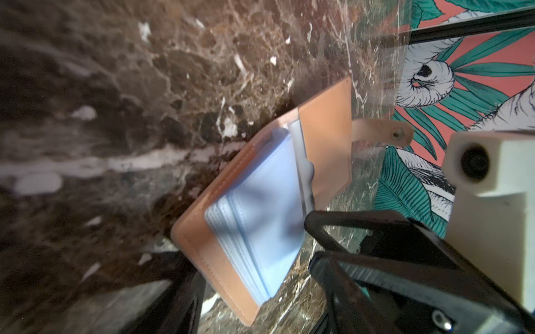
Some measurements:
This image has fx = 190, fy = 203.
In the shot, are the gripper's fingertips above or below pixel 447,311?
above
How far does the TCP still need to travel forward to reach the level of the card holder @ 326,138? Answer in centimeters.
8.7 centimeters
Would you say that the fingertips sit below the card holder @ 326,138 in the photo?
yes
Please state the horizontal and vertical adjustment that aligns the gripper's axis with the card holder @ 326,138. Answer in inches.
2.2 inches right / 1.3 inches up
